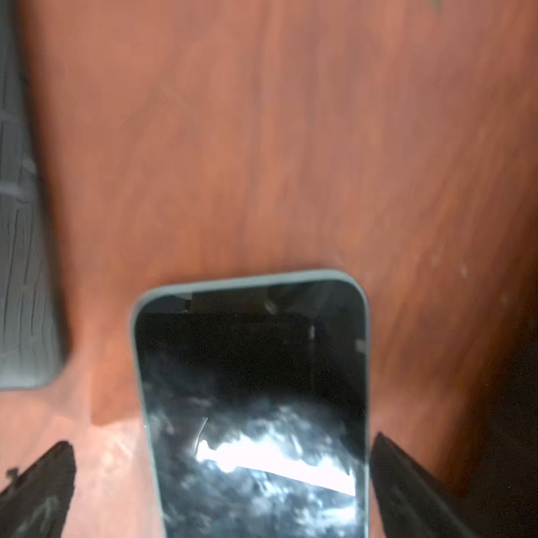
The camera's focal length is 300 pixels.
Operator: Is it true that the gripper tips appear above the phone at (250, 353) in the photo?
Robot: No.
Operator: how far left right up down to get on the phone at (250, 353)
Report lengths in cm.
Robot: Right 0.8 centimeters; up 2.3 centimeters.
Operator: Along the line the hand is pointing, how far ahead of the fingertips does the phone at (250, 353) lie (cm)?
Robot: ~1.5 centimeters.
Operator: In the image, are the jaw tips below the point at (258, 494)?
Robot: No.
